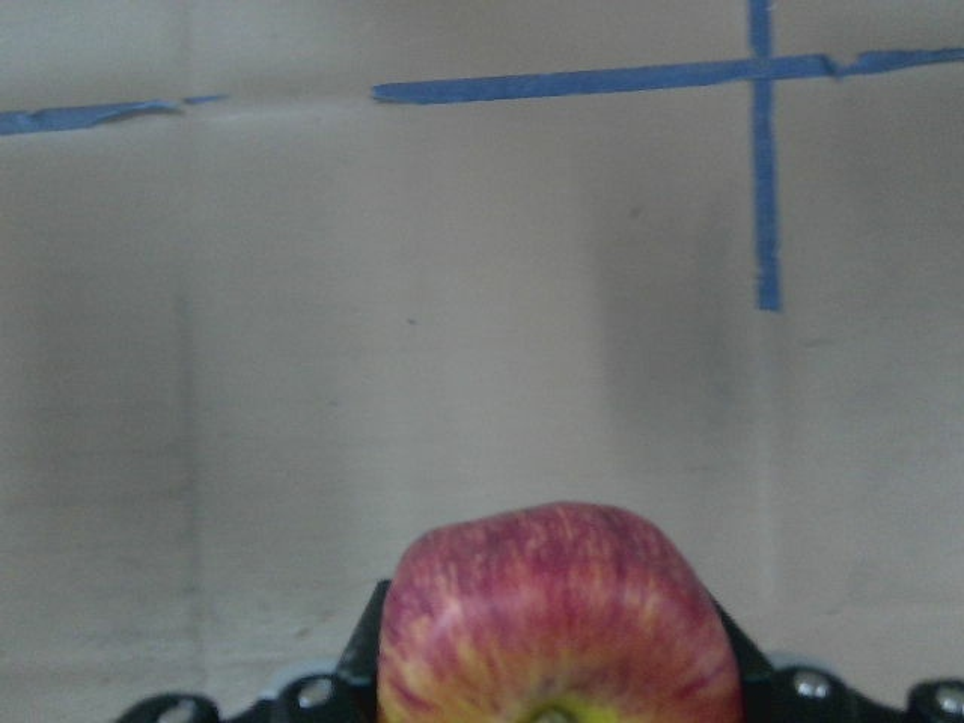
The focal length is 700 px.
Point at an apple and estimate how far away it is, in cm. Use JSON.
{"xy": [561, 610], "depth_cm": 10.3}
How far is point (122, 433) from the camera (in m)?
0.32
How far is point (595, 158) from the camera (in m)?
0.32
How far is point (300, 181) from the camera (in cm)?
31.7
